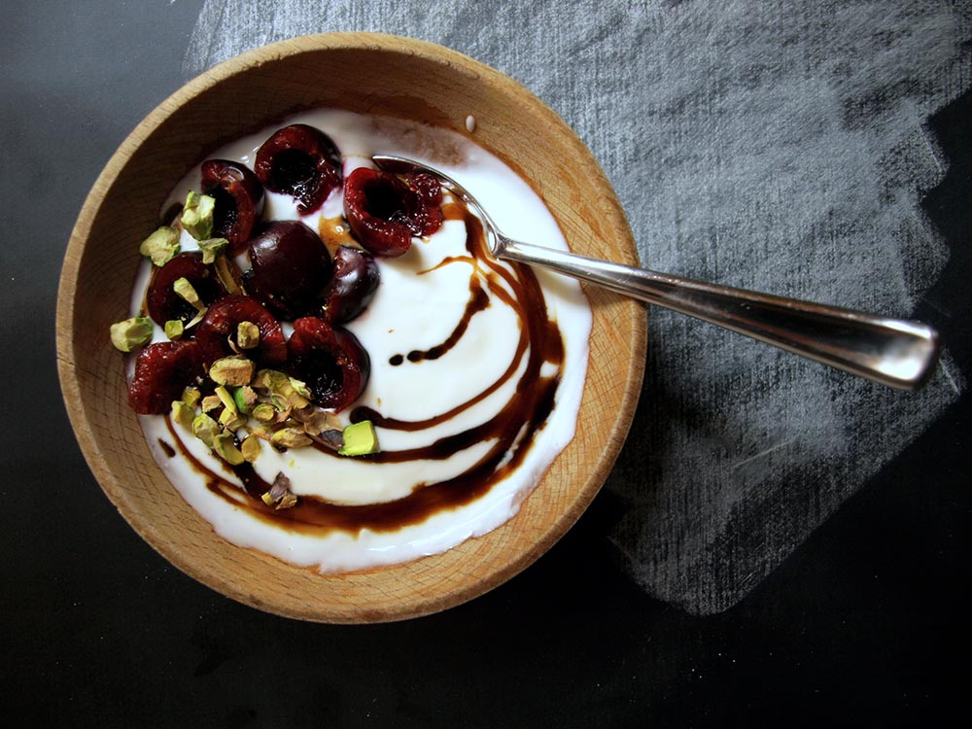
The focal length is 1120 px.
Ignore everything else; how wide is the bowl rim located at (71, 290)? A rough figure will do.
155 millimeters
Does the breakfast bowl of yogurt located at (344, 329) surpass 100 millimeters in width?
yep
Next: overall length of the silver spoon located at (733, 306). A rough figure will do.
141 millimeters
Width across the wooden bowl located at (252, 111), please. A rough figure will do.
157 millimeters
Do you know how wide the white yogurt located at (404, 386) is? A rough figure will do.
124 millimeters
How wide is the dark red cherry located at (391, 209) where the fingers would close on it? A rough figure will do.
22 millimeters
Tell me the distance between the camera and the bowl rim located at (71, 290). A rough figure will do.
294 millimeters
